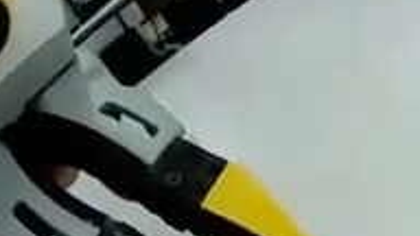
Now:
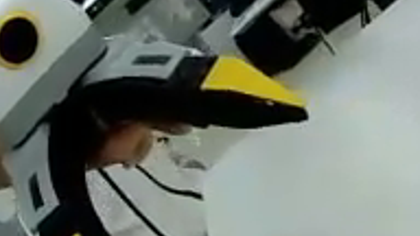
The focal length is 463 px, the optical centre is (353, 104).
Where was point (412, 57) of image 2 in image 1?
[221, 71]
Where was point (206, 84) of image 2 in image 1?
moved
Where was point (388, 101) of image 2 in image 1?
[190, 111]
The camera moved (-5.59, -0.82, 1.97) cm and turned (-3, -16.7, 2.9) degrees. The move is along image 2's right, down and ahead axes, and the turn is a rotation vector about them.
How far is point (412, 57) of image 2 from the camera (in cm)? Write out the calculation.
In image 1: (221, 71)
Lens distortion: too large to triangulate
Depth by eye ≈ 43.7 cm
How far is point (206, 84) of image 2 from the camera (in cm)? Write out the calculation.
In image 1: it moved, so can't triangulate
Depth by eye ≈ 18.9 cm
